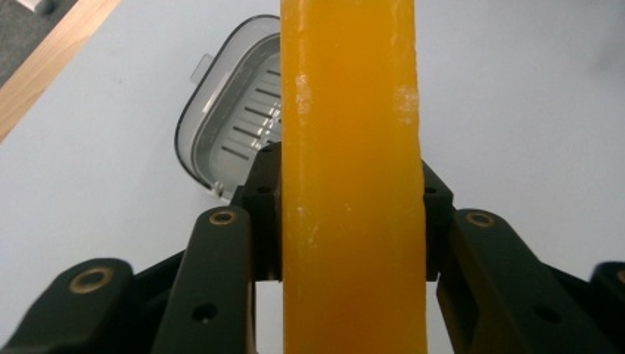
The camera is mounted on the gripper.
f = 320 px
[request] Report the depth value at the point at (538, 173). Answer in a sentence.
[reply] The depth of the point at (538, 173) is 9.2 inches.
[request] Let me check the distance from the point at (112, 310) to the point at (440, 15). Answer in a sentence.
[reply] The distance of the point at (112, 310) from the point at (440, 15) is about 11.8 inches.
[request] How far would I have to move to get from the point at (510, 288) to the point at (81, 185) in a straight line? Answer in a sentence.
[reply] The 3D distance between the point at (510, 288) and the point at (81, 185) comes to 11.8 inches.
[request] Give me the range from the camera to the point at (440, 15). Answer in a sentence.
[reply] The point at (440, 15) appears at a camera distance of 10.4 inches.
